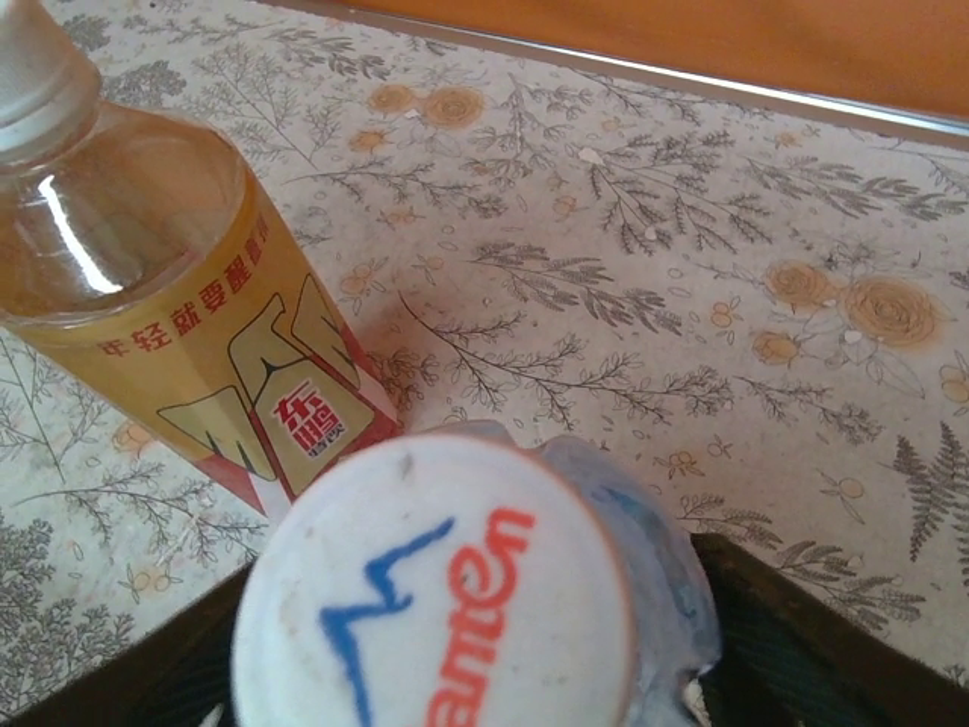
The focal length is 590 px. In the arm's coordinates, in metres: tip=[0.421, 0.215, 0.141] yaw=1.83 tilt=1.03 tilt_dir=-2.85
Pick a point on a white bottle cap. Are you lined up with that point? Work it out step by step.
White bottle cap: at (49, 79)
Where the gripper would land if lowered vertically: (499, 566)
Gap right in the image ≈ -0.073 m
Gap up in the image ≈ 0.072 m
Image right, in the arm's axes = (cos(yaw), sin(yaw)) = (cos(1.83), sin(1.83)) = (-0.256, 0.967)
Image up, in the arm's axes = (-sin(yaw), cos(yaw)) = (-0.967, -0.256)
Move = gap right × image right + gap up × image up = -0.073 × (-0.256, 0.967) + 0.072 × (-0.967, -0.256) = (-0.051, -0.089) m
Goal = tip + move = (0.421, 0.215) + (-0.051, -0.089) = (0.370, 0.126) m
Length of the move = √((-0.051)² + (-0.089)²) = 0.103 m
Lined up (within 0.02 m)? 0.103 ≥ 0.02, so no
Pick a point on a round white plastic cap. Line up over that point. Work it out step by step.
Round white plastic cap: at (439, 586)
Where the gripper would land if lowered vertically: (499, 566)
Gap right in the image ≈ -0.004 m
Gap up in the image ≈ -0.011 m
Image right, in the arm's axes = (cos(yaw), sin(yaw)) = (cos(1.83), sin(1.83)) = (-0.256, 0.967)
Image up, in the arm's axes = (-sin(yaw), cos(yaw)) = (-0.967, -0.256)
Move = gap right × image right + gap up × image up = -0.004 × (-0.256, 0.967) + (-0.011) × (-0.967, -0.256) = (0.012, -0.001) m
Goal = tip + move = (0.421, 0.215) + (0.012, -0.001) = (0.433, 0.214) m
Length of the move = √(0.012² + (-0.001)²) = 0.012 m
Lined up already (within 0.02 m)? 0.012 < 0.02, so yes
